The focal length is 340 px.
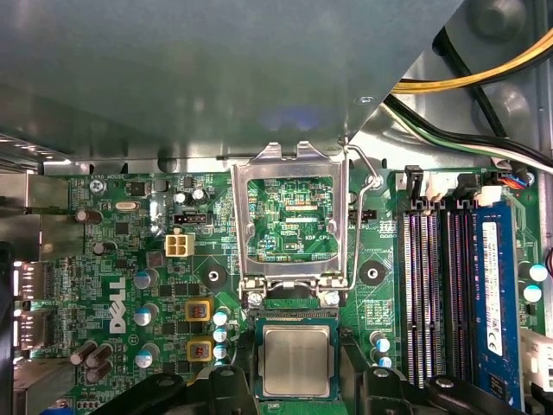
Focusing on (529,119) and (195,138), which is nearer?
(195,138)

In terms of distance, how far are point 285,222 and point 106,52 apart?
4.31 inches

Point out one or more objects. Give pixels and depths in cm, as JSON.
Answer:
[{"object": "cpu", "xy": [297, 361], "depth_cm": 15.2}, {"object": "green motherboard", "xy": [112, 259], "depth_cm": 16.4}]

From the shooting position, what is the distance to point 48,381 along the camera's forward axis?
0.143m

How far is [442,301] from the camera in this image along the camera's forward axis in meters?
0.159

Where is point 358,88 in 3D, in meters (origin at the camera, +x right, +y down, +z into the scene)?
(0.021, -0.032, 0.090)

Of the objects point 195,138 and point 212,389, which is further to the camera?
point 195,138

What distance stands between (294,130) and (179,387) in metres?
0.093

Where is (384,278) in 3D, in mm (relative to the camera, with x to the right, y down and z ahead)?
(51, 32, 162)

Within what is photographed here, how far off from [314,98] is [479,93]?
12.3cm

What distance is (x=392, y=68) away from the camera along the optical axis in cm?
7.8

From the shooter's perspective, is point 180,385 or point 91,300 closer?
point 180,385

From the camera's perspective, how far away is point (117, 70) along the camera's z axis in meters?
0.077

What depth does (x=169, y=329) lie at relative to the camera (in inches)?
6.35

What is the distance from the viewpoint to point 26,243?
0.135m

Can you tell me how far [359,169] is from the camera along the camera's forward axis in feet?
0.542

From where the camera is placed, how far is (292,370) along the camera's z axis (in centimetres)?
15.2

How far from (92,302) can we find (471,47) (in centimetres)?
23.2
